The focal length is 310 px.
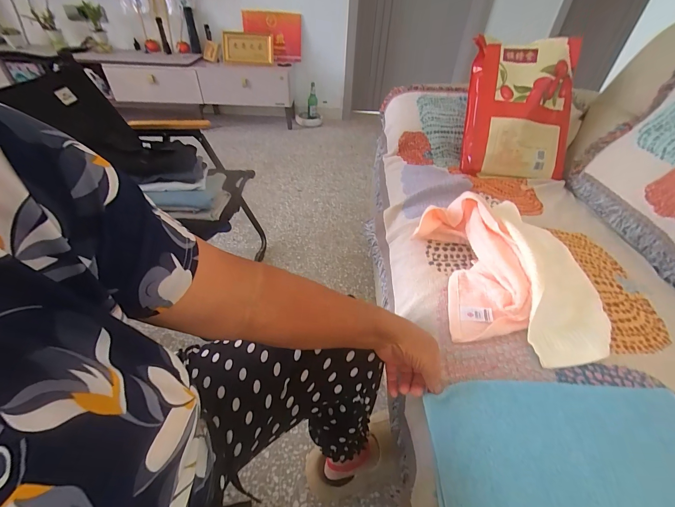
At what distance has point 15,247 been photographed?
0.17 m

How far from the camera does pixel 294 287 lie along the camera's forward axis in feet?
1.23

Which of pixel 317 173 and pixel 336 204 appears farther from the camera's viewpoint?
pixel 317 173

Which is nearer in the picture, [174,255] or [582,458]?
[174,255]

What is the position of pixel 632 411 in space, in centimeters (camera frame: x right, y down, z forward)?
(37.1, 19.8, 38.6)

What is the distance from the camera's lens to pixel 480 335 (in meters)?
0.47

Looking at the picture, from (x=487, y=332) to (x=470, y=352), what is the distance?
42 mm

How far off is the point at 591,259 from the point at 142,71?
251.5cm

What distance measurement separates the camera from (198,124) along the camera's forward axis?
3.260 feet

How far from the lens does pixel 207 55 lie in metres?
2.22

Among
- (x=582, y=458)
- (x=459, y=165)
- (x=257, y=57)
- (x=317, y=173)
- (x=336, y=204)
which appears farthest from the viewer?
(x=257, y=57)

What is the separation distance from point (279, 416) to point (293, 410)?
0.02m

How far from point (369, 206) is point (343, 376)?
3.822 feet

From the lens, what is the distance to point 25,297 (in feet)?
0.57

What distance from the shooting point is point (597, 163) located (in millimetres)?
876

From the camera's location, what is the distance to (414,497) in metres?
0.41

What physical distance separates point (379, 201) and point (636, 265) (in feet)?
2.01

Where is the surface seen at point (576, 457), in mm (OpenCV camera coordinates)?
(272, 231, 350)

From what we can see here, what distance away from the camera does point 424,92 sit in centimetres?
106.1

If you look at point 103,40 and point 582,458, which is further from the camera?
point 103,40

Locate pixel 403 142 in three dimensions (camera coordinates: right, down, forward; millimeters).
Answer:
(215, -364, 1006)

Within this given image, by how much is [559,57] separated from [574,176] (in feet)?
1.09

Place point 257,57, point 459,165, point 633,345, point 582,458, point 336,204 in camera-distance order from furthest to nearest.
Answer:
point 257,57
point 336,204
point 459,165
point 633,345
point 582,458
